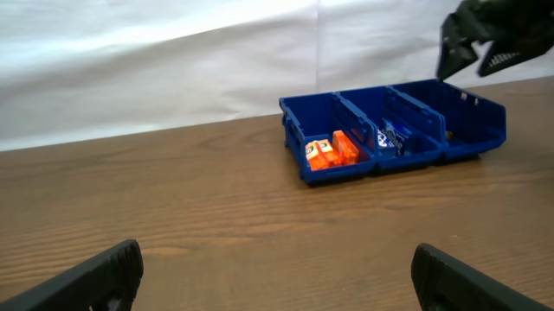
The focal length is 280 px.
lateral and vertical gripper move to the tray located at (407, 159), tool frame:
Right: 0.172 m / down: 0.104 m
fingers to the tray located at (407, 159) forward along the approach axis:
0.288 m
